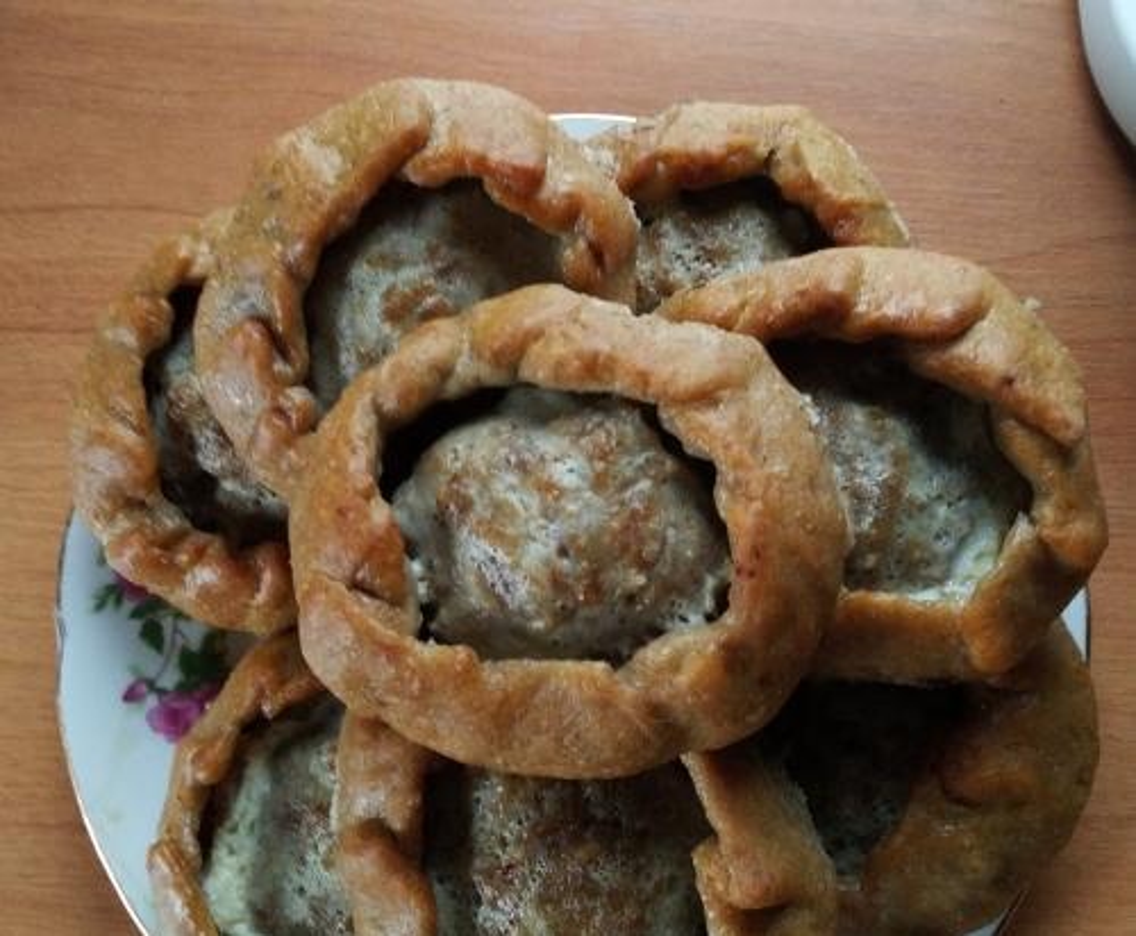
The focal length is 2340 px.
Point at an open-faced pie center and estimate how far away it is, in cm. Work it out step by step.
Pixel: (560, 532)
Endpoints: (394, 507), (728, 553)
Span in the image = √((728 − 394)² + (553 − 507)²) = 337 px
Physical span ≈ 6.9 cm
Distance from the camera = focal length × physical span / span in the image = 2340 × 6.9 / 337 = 47.9 cm
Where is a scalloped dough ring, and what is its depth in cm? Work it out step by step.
Pixel: (573, 691)
Endpoints: (301, 582), (837, 510)
Span in the image = √((837 − 301)² + (582 − 510)²) = 541 px
Physical span ≈ 10.9 cm
Distance from the camera = focal length × physical span / span in the image = 2340 × 10.9 / 541 = 47.1 cm
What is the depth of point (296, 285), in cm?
51.4
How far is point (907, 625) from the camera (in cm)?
49.5
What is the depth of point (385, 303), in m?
0.524
